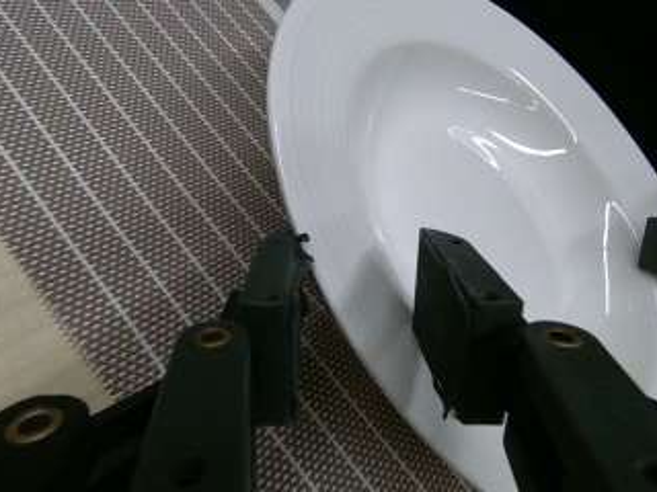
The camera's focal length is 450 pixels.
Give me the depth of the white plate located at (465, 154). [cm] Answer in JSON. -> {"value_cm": 20.4}
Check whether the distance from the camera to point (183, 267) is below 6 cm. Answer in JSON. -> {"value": false}
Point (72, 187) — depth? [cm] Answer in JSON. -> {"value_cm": 12.7}
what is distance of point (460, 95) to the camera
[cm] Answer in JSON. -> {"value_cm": 20.5}
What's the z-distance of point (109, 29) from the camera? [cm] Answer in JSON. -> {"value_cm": 16.5}
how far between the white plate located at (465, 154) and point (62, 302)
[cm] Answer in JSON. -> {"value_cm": 16.9}
